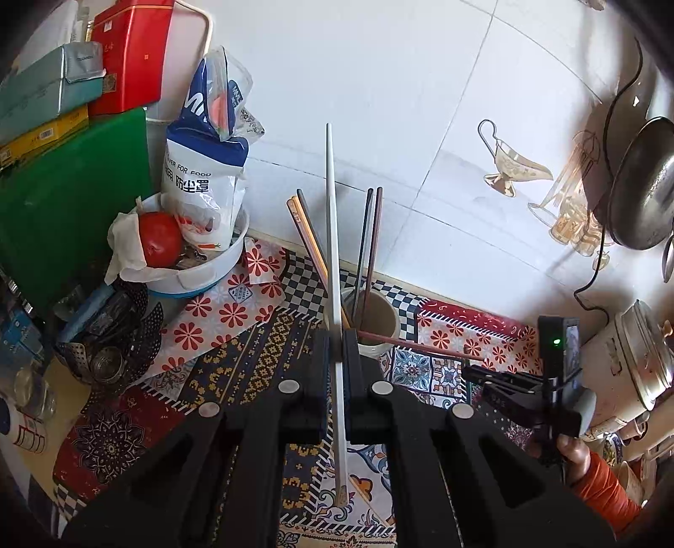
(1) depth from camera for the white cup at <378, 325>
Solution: 31.9 cm
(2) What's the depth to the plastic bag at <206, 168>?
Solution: 21.9 cm
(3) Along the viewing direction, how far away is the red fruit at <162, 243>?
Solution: 25.3 cm
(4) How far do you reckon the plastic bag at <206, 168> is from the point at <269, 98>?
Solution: 13.7 cm
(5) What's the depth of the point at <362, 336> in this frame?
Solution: 30.4 cm
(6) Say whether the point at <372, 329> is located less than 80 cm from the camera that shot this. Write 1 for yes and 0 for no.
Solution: 1
